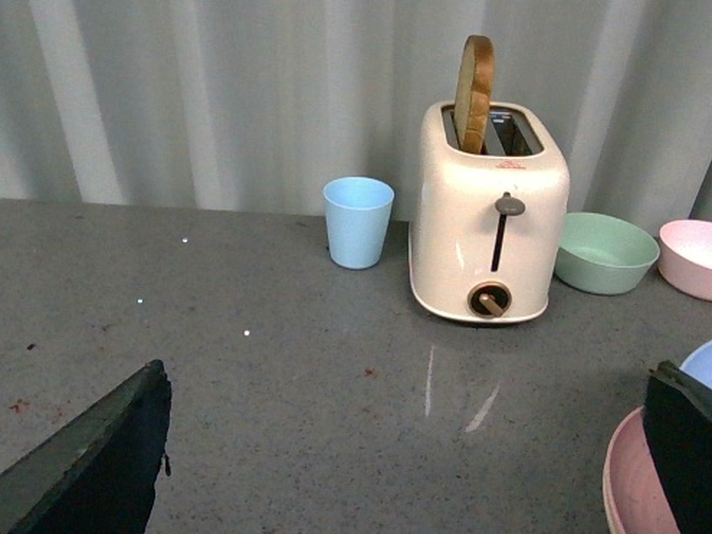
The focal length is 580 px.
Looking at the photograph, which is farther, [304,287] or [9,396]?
[304,287]

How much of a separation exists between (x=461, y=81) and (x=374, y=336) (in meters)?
0.249

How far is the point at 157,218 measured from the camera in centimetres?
72.4

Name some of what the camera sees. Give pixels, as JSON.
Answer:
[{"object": "pink plate", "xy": [636, 514]}]

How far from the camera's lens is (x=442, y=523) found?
0.377 metres

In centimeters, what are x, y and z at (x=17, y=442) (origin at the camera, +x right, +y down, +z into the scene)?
(-24.9, 12.9, 41.9)

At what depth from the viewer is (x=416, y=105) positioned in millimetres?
648

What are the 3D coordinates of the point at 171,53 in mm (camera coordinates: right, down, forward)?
(-209, -242, 645)

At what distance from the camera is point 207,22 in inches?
24.18

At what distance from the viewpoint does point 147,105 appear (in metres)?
0.687

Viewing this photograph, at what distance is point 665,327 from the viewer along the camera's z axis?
57.2 cm

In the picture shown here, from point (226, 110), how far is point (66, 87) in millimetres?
185

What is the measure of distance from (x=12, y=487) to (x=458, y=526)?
0.357 m

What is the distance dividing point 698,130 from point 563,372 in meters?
0.327

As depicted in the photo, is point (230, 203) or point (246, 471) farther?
point (230, 203)

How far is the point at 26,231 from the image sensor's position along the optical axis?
2.239 feet

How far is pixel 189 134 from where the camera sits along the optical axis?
0.683 meters

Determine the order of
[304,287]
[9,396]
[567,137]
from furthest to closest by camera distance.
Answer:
[567,137]
[304,287]
[9,396]
